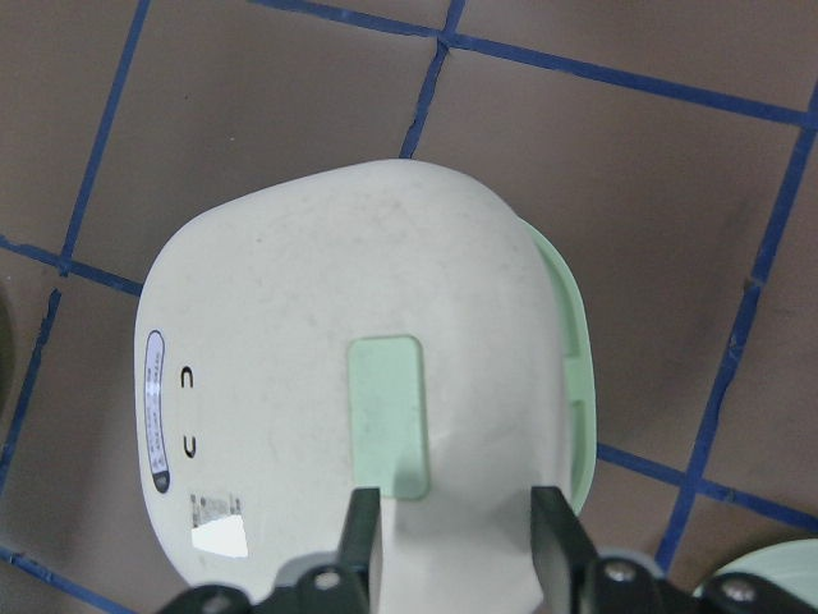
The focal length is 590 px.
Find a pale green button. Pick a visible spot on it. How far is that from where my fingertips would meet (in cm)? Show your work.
Where the fingertips would meet: at (455, 521), depth: about 16.0 cm
Pale green button: at (387, 403), depth: about 17.9 cm
Forward = object depth - fingertip depth = 17.9 - 16.0 = 1.9 cm
Right of the fingertips: about -1.9 cm
Down from the fingertips: about -2.9 cm
Distance = sqrt(forward^2 + right^2 + down^2) = sqrt(1.9^2 + (-1.9)^2 + (-2.9)^2) = 4.0 cm
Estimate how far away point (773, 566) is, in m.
0.383
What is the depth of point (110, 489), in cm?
47.1
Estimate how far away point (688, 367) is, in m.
0.406
